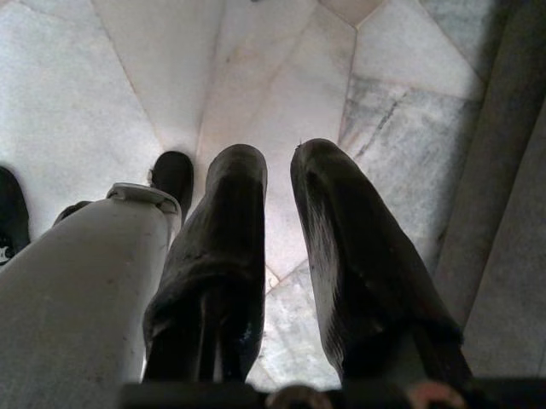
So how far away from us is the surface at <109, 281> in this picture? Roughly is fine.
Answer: Estimated at 14 centimeters.
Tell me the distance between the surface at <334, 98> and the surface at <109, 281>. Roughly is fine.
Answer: approx 59 centimeters
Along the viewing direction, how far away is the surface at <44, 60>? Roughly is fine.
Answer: The camera is 59 centimeters from the surface at <44, 60>.
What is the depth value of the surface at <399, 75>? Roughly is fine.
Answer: Looks like 67 centimeters.
